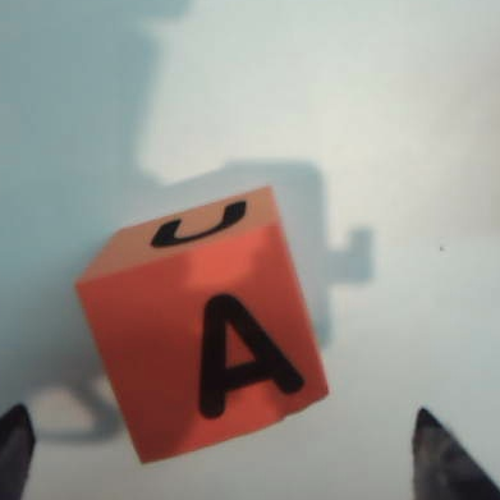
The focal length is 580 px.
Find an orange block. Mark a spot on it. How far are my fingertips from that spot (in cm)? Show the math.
Where the fingertips would meet: at (220, 429), depth ~ 9.5 cm
Orange block: at (200, 322), depth ~ 14.4 cm
Ahead = object depth - fingertip depth = 14.4 - 9.5 = 4.9 cm
Right of the fingertips ~ -1.0 cm
Down from the fingertips ~ -0.7 cm
Total distance = sqrt(ahead**2 + right**2 + down**2) = sqrt(4.9**2 + (-1.0)**2 + (-0.7)**2) = 5.0 cm
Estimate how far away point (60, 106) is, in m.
0.18
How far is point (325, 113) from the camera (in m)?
0.19
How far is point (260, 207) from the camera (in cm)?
16.3
